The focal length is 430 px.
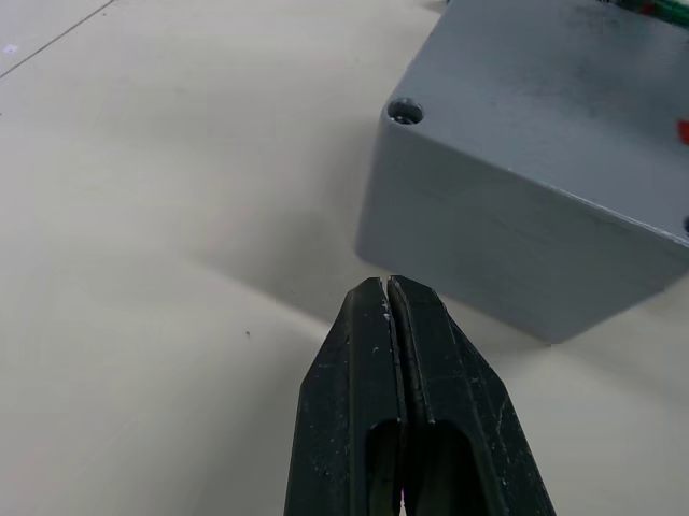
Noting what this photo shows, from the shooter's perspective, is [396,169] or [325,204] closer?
[396,169]

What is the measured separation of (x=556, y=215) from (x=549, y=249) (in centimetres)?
1.1

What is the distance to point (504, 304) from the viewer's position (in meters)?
0.121

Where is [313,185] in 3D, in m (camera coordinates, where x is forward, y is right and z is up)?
(0.147, -0.011, 0.025)

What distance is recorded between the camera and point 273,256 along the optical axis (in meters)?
0.132

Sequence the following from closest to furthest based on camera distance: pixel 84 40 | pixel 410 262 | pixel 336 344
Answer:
pixel 336 344 → pixel 410 262 → pixel 84 40

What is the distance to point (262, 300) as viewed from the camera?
125mm

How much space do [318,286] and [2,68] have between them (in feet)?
0.520

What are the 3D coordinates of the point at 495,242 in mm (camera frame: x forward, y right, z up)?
(101, 36, 4)

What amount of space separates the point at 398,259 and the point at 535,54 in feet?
0.214

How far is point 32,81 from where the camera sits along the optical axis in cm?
16.4

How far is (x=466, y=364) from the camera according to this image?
65 millimetres

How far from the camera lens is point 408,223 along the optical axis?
0.108 meters

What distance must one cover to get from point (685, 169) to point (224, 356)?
120 mm

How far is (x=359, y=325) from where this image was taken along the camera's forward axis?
2.85 inches

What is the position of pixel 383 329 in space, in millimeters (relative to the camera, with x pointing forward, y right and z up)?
(71, 7, -12)

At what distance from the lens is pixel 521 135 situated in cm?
9.1

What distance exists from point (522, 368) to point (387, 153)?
0.251 feet

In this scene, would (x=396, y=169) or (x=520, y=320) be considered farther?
(x=520, y=320)

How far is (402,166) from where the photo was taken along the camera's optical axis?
94 mm

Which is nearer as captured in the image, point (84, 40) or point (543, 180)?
point (543, 180)

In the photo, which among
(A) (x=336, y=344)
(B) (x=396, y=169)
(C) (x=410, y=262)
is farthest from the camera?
(C) (x=410, y=262)

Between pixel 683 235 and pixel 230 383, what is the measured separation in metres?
0.108
